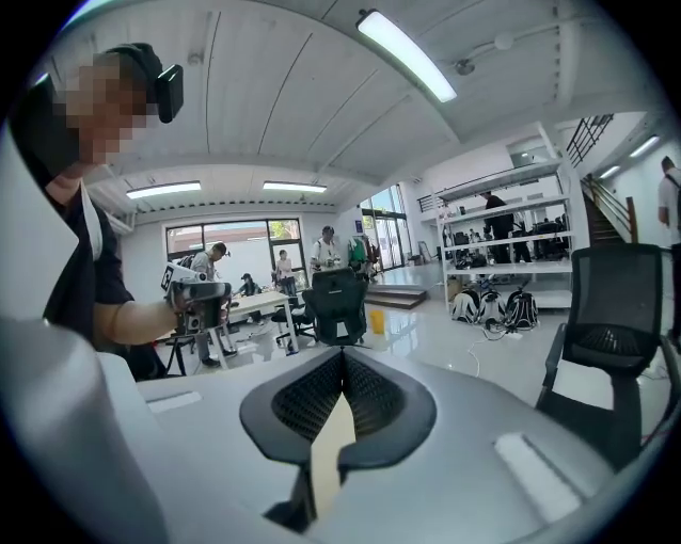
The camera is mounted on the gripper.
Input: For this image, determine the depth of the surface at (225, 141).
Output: It's roughly 57.3 in from the lens.
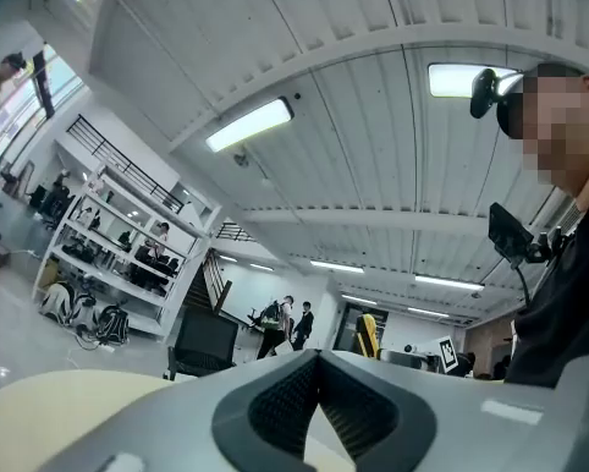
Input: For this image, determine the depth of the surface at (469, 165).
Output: It's roughly 48.6 in from the lens.
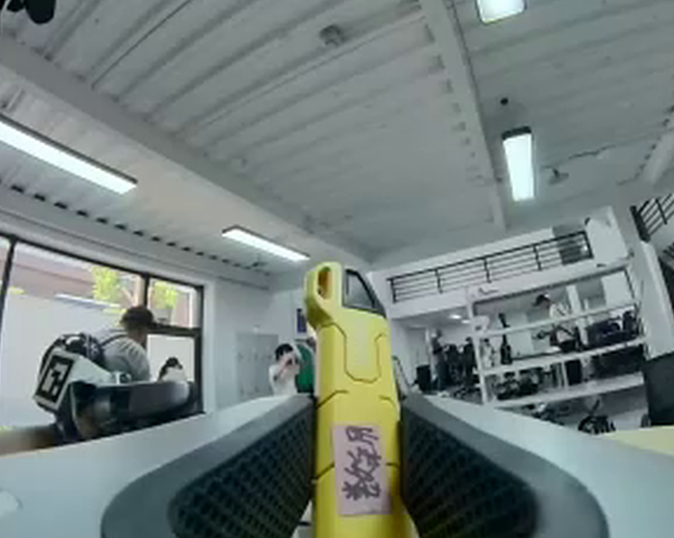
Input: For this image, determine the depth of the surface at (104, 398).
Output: It's roughly 12.4 in from the lens.
